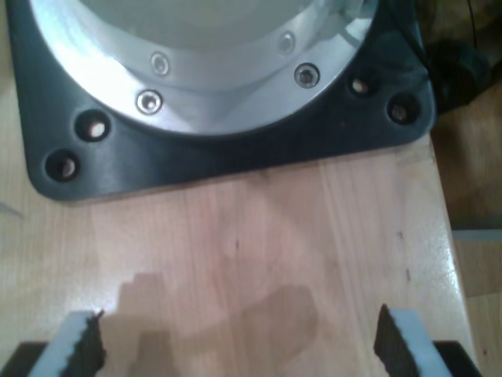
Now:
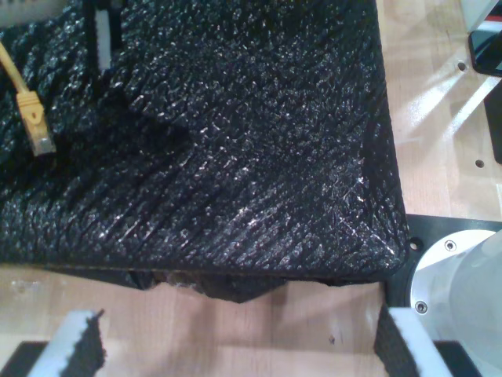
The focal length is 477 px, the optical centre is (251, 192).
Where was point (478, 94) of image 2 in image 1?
out of view
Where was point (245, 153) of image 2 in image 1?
out of view
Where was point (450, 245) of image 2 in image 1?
out of view
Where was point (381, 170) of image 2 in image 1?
out of view
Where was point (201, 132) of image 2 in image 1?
out of view
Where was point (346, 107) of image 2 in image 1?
out of view
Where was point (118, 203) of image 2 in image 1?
out of view
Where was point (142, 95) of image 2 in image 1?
out of view
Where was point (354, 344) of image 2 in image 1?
out of view
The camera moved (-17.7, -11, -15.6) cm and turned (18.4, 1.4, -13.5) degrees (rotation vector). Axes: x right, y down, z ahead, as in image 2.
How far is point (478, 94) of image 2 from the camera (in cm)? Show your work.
Same point in image 1: out of view, so can't triangulate
Estimated depth: about 43.0 cm
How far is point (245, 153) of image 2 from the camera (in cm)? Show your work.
Same point in image 1: out of view, so can't triangulate
Estimated depth: about 27.9 cm
